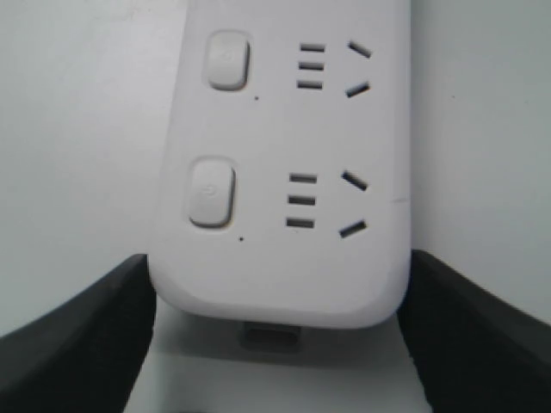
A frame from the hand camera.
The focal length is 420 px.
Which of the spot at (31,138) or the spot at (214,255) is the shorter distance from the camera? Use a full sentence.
Of the spot at (31,138) and the spot at (214,255), the lower depth value goes to the spot at (214,255).
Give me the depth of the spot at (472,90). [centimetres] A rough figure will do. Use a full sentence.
The spot at (472,90) appears at a camera distance of 16 centimeters.
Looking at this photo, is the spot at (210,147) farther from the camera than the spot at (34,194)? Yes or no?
No.
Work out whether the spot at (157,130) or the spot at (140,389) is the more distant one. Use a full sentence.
Of the spot at (157,130) and the spot at (140,389), the camera is farther from the spot at (157,130).
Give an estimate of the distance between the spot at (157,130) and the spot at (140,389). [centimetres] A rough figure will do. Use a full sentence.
The actual distance between the spot at (157,130) and the spot at (140,389) is close to 9 centimeters.
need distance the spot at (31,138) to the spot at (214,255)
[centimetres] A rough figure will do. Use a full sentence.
The Euclidean distance from the spot at (31,138) to the spot at (214,255) measures 9 centimeters.
